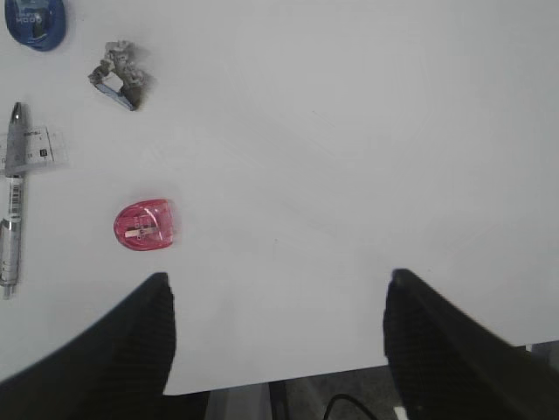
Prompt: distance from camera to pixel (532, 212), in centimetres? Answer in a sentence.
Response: The estimated depth of pixel (532, 212) from the camera is 33.9 centimetres.

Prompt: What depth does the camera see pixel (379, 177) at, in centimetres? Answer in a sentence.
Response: Pixel (379, 177) has a depth from the camera of 33.5 centimetres.

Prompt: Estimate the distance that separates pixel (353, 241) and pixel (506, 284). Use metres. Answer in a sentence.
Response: The straight-line distance between pixel (353, 241) and pixel (506, 284) is 0.127 metres.

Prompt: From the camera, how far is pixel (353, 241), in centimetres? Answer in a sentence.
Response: Pixel (353, 241) lies at roughly 34.0 centimetres from the camera.

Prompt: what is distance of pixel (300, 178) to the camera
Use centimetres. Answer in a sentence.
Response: The z-distance from the camera to pixel (300, 178) is 33.4 centimetres.

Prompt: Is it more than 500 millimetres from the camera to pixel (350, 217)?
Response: No.

